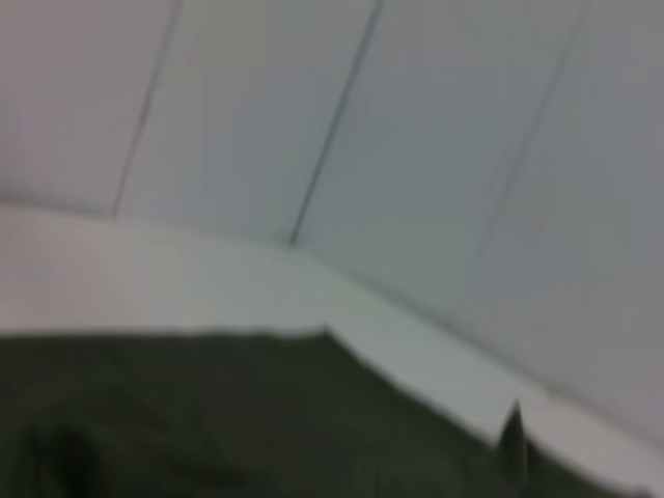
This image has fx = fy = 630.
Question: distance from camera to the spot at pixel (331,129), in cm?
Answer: Maybe 117.8 centimeters.

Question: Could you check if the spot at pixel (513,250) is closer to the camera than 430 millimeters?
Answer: No

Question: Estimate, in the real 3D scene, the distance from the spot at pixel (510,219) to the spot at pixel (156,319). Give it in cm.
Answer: I'd say 54.9 centimeters.

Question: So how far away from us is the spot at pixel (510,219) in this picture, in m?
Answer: The camera is 0.934 meters from the spot at pixel (510,219).

